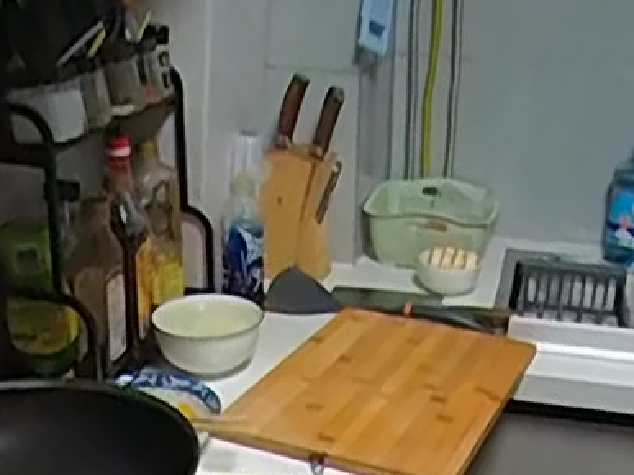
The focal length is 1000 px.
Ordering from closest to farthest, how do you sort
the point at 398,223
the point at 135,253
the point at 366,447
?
the point at 366,447 → the point at 135,253 → the point at 398,223

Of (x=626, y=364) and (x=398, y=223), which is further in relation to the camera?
(x=398, y=223)

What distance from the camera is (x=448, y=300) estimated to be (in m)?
1.582

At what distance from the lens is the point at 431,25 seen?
1.693 metres

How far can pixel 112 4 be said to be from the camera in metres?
1.360

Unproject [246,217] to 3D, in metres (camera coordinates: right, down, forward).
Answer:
(-0.102, -0.030, 1.454)

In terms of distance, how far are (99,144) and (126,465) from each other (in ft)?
1.636

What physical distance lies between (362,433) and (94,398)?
1.088 ft

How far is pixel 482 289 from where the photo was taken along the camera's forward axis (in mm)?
1556

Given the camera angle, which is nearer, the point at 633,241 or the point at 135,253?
the point at 135,253

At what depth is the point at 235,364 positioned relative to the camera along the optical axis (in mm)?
1323

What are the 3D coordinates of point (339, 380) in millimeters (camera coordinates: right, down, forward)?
(30, 185, 1280)

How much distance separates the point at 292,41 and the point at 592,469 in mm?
794

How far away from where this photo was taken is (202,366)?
1318mm

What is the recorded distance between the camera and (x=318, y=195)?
157.7 cm

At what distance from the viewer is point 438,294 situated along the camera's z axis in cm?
159.3

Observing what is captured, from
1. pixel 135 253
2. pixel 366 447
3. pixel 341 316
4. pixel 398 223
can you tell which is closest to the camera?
pixel 366 447

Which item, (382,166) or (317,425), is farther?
(382,166)

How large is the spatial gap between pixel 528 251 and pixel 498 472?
1.506 feet

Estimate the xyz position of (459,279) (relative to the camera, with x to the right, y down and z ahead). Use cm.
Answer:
(22.7, 6.7, 157.6)

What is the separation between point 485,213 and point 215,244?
0.460 metres

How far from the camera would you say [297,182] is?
5.062ft

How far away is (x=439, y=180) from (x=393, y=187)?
0.281 ft
